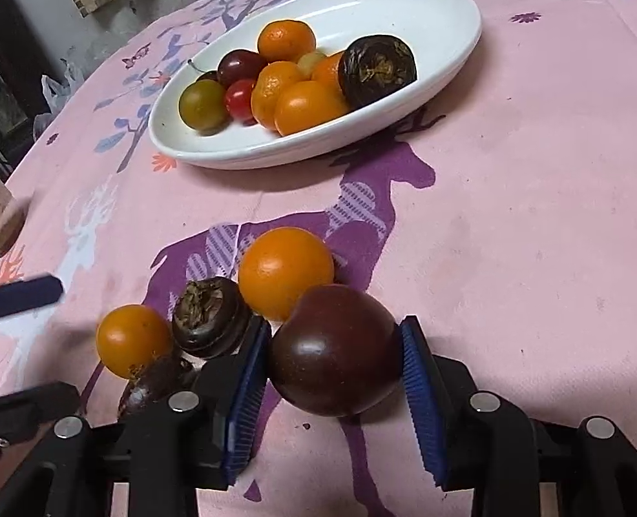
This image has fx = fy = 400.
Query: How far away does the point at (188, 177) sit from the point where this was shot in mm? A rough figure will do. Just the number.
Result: 262
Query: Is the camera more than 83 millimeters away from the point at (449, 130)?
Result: Yep.
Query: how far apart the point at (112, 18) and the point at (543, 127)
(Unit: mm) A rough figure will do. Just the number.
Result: 1517
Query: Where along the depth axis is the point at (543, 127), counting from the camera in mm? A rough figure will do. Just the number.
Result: 170
